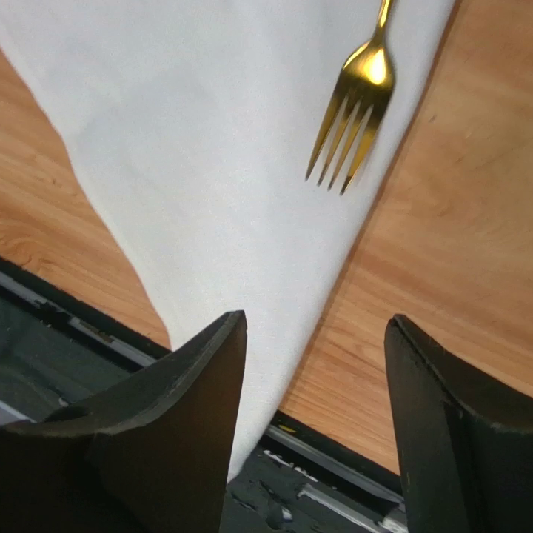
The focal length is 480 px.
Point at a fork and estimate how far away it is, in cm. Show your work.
Pixel: (354, 106)
Opposite edges: (335, 86), (388, 104)
Apparent size = sqrt((388 - 335)**2 + (104 - 86)**2) = 56 px
Real size ~ 2.4 cm
Depth = focal length * real size / apparent size = 480 * 2.4 / 56 = 20.6 cm
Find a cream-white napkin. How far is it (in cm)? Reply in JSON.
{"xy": [203, 122], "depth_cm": 23.0}
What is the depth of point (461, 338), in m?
0.23
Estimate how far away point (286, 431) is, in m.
0.31
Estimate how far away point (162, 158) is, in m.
0.25
